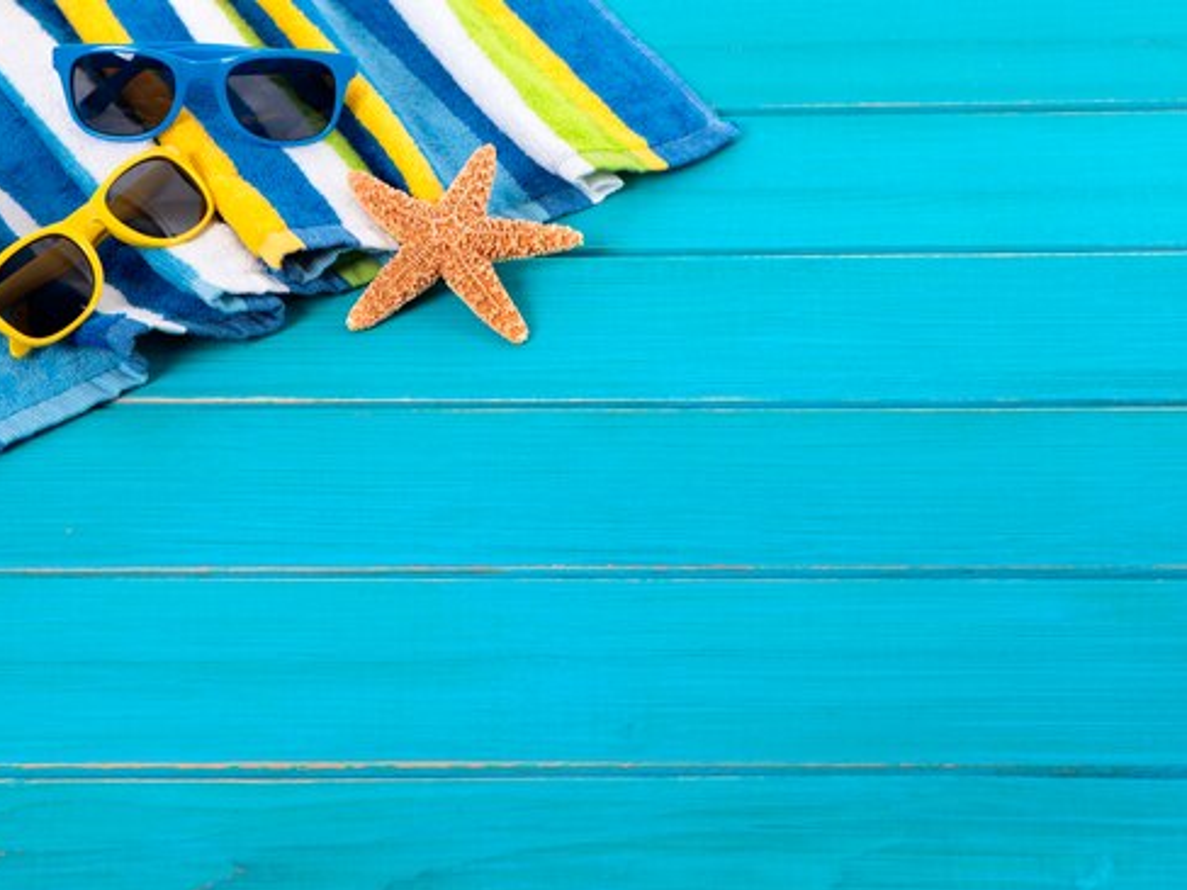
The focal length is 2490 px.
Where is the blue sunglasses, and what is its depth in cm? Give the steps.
Location: (229, 76)
Edges: (62, 79), (344, 93)
Size in the image = √((344 − 62)² + (93 − 79)²) = 282 px
Real size ≈ 14.1 cm
Distance = focal length × real size / size in the image = 2490 × 14.1 / 282 = 124.5 cm
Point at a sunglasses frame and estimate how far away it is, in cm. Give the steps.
Location: (210, 76)
Edges: (57, 69), (349, 86)
Size in the image = √((349 − 57)² + (86 − 69)²) = 292 px
Real size ≈ 14.4 cm
Distance = focal length × real size / size in the image = 2490 × 14.4 / 292 = 122.8 cm
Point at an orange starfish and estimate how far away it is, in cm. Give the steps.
Location: (453, 246)
Edges: (400, 249), (582, 241)
Size in the image = √((582 − 400)² + (249 − 241)²) = 182 px
Real size ≈ 8.7 cm
Distance = focal length × real size / size in the image = 2490 × 8.7 / 182 = 119.0 cm
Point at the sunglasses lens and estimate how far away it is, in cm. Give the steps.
Location: (283, 98)
Edges: (227, 88), (334, 103)
Size in the image = √((334 − 227)² + (103 − 88)²) = 108 px
Real size ≈ 5.4 cm
Distance = focal length × real size / size in the image = 2490 × 5.4 / 108 = 124.5 cm
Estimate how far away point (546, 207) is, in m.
1.240
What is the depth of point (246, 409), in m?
1.174
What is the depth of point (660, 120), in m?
1.262
